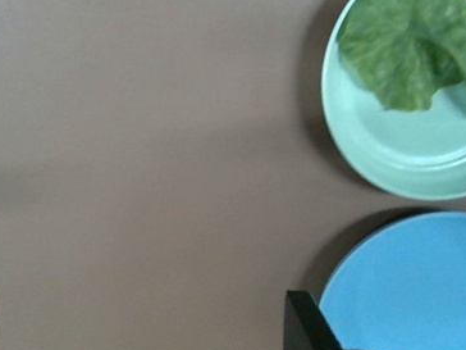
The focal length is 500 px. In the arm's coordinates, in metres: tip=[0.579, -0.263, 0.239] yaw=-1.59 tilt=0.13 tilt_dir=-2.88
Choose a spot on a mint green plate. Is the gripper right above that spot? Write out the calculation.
Mint green plate: at (446, 151)
Where the gripper would land: (146, 142)
Gap right in the picture ≈ 0.239 m
Gap up in the picture ≈ -0.012 m
Picture right, in the arm's axes = (cos(yaw), sin(yaw)) = (cos(-1.59), sin(-1.59)) = (-0.019, -1.000)
Picture up, in the arm's axes = (-sin(yaw), cos(yaw)) = (1.000, -0.019)
Move = gap right · picture right + gap up · picture up = 0.239 · (-0.019, -1.000) + (-0.012) · (1.000, -0.019) = (-0.017, -0.239) m
New position = tip + move = (0.579, -0.263) + (-0.017, -0.239) = (0.562, -0.502) m
Length of the move = √((-0.017)² + (-0.239)²) = 0.240 m
Lined up (within 0.02 m)? 0.240 ≥ 0.02, so no
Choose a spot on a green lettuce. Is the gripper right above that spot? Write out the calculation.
Green lettuce: at (412, 40)
Where the gripper would land: (146, 142)
Gap right in the picture ≈ 0.202 m
Gap up in the picture ≈ 0.077 m
Picture right, in the arm's axes = (cos(yaw), sin(yaw)) = (cos(-1.59), sin(-1.59)) = (-0.019, -1.000)
Picture up, in the arm's axes = (-sin(yaw), cos(yaw)) = (1.000, -0.019)
Move = gap right · picture right + gap up · picture up = 0.202 · (-0.019, -1.000) + 0.077 · (1.000, -0.019) = (0.073, -0.203) m
New position = tip + move = (0.579, -0.263) + (0.073, -0.203) = (0.652, -0.466) m
Length of the move = √(0.073² + (-0.203)²) = 0.216 m
Lined up (within 0.02 m)? 0.216 ≥ 0.02, so no
